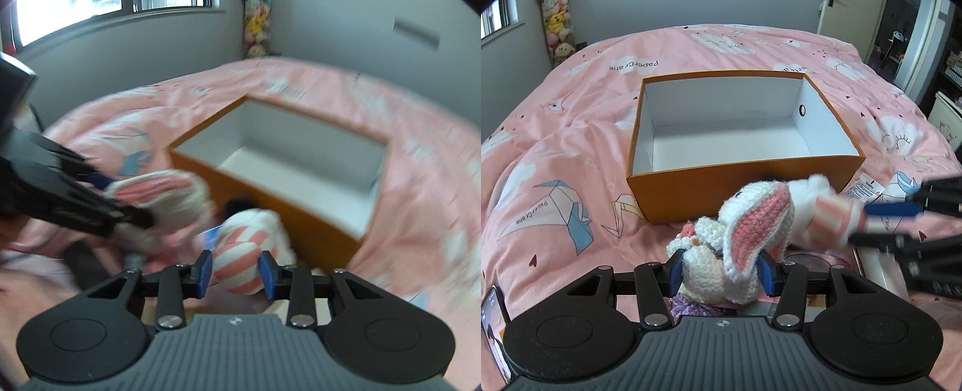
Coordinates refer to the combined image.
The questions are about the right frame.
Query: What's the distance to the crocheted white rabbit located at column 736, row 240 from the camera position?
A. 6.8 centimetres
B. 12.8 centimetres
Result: B
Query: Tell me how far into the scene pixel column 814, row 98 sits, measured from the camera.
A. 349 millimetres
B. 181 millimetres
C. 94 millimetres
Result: A
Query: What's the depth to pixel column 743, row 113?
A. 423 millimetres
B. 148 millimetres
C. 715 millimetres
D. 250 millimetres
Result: A
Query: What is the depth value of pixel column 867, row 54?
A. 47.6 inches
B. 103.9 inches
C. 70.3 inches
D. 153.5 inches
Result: C
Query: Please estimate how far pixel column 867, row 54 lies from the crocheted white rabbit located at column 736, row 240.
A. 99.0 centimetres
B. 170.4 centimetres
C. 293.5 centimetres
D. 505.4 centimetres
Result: C
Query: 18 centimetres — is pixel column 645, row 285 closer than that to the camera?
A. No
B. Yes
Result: B
